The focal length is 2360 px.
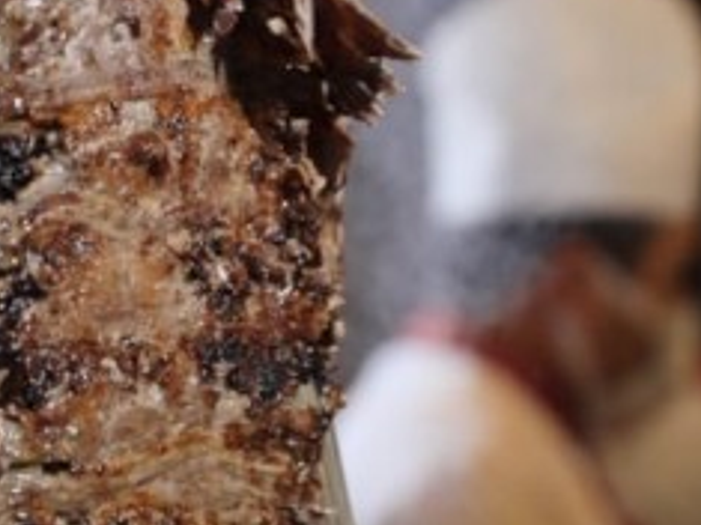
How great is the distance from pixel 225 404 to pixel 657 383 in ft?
12.1

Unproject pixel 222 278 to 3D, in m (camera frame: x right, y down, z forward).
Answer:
(-0.06, 0.01, 1.03)

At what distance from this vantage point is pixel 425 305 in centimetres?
361

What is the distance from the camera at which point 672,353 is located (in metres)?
4.64

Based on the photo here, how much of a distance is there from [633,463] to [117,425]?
161 inches

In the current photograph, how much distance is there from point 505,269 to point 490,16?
15.9 inches

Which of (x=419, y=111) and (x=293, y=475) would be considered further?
(x=419, y=111)

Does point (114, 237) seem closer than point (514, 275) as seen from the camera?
Yes

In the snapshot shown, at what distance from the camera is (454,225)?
3.74 metres

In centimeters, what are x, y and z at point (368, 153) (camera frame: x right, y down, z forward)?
(2, -14, 298)

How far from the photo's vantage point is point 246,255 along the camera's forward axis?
1.04 m

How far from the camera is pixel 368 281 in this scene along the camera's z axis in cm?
318

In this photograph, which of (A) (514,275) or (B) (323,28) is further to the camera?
(A) (514,275)

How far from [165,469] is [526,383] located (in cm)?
239

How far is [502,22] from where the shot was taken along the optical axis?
3.68m

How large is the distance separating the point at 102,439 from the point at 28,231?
3.8 inches

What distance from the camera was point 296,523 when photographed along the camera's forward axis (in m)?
1.08

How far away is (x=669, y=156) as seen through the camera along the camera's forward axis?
3.76m

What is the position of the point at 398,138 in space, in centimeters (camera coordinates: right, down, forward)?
(6, -17, 320)

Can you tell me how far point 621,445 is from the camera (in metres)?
4.94

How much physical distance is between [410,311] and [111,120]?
2.58m
